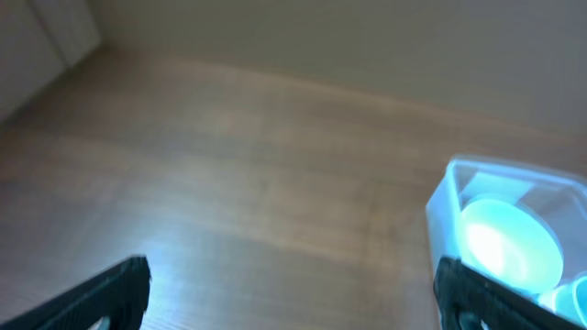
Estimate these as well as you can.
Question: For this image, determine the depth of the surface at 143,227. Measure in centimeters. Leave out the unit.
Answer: 40.8

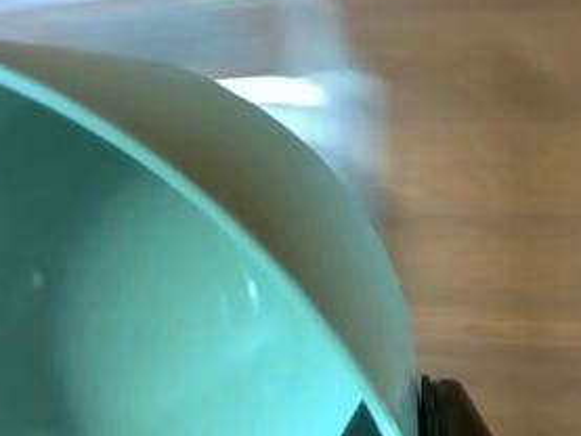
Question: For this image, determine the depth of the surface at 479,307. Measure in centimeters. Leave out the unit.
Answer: 29.9

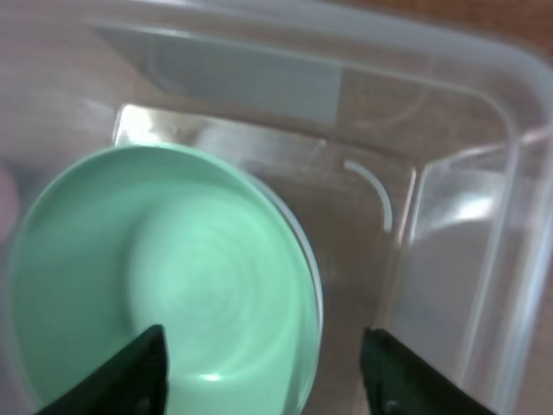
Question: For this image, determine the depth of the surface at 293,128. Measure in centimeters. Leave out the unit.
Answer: 18.8

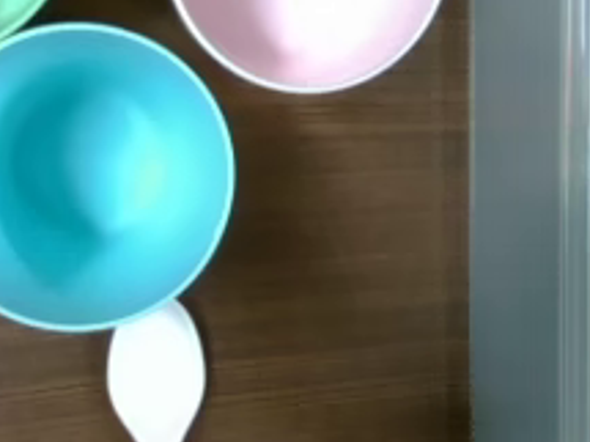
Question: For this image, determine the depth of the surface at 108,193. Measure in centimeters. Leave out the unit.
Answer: 30.0

